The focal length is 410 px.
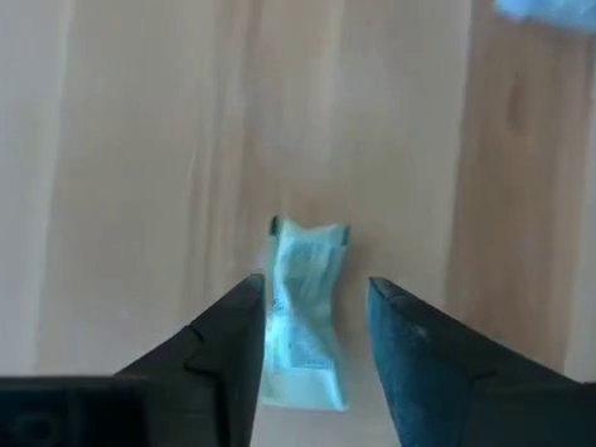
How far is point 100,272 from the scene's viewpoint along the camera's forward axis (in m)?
0.13

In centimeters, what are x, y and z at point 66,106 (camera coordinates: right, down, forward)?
(-7.9, -4.0, 13.5)

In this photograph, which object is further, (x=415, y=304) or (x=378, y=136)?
(x=378, y=136)

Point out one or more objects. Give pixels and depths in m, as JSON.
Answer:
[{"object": "sachet", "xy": [301, 314], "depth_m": 0.128}, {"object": "desk", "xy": [69, 186], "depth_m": 0.135}]

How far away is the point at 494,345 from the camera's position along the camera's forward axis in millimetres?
70

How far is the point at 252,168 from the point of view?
0.451 feet

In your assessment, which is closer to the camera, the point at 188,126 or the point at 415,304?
the point at 415,304

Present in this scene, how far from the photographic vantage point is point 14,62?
0.14m

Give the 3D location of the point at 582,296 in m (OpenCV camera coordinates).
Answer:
(0.097, 0.025, 0.141)

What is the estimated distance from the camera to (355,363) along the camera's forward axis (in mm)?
136

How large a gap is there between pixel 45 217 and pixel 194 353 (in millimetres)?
99

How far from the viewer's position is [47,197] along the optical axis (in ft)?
0.44

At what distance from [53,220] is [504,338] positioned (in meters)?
0.16

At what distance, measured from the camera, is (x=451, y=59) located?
0.465ft

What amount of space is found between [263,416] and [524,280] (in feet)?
0.33

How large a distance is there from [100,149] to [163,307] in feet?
0.19

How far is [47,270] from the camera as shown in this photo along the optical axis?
0.13 meters

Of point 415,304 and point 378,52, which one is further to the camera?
point 378,52
